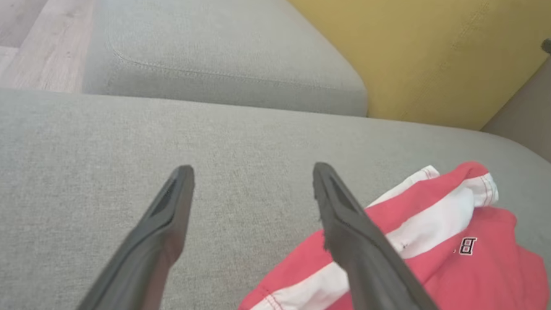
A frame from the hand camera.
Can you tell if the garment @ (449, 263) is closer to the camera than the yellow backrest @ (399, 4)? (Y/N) Y
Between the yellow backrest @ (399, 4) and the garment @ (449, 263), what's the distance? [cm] 60.2 centimeters
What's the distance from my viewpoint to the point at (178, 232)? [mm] 82 millimeters
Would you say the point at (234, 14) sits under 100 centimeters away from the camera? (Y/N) Y
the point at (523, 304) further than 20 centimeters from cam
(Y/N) Y
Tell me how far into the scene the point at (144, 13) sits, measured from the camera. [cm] 52.1 centimeters
